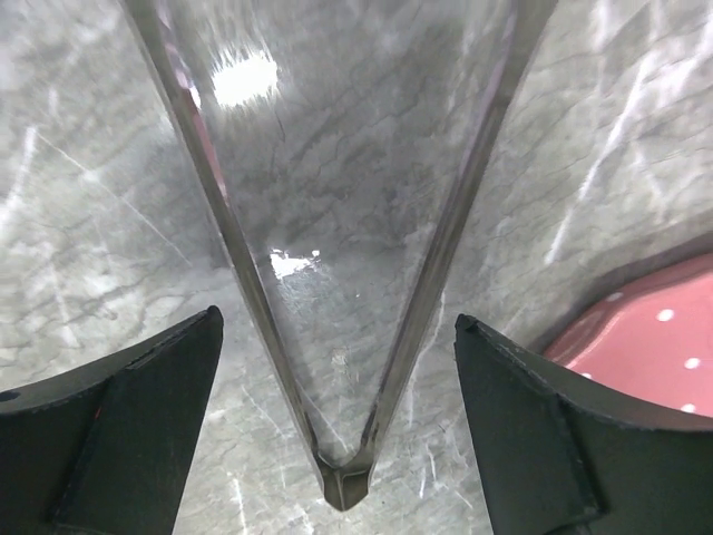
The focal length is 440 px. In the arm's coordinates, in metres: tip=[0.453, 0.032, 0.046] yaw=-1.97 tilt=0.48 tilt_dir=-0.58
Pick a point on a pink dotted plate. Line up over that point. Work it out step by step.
Pink dotted plate: pixel (642, 342)
Where the gripper would land: (334, 282)
Gap right in the image ≈ 0.138 m
Gap up in the image ≈ -0.031 m
Image right, in the arm's axes = (cos(yaw), sin(yaw)) = (cos(-1.97), sin(-1.97)) = (-0.389, -0.921)
Image up, in the arm's axes = (-sin(yaw), cos(yaw)) = (0.921, -0.389)
Move = gap right × image right + gap up × image up = 0.138 × (-0.389, -0.921) + (-0.031) × (0.921, -0.389) = (-0.082, -0.115) m
New position = tip + move = (0.453, 0.032) + (-0.082, -0.115) = (0.371, -0.083) m
Length of the move = √((-0.082)² + (-0.115)²) = 0.141 m
Already lined up (within 0.02 m)? 0.141 ≥ 0.02, so no
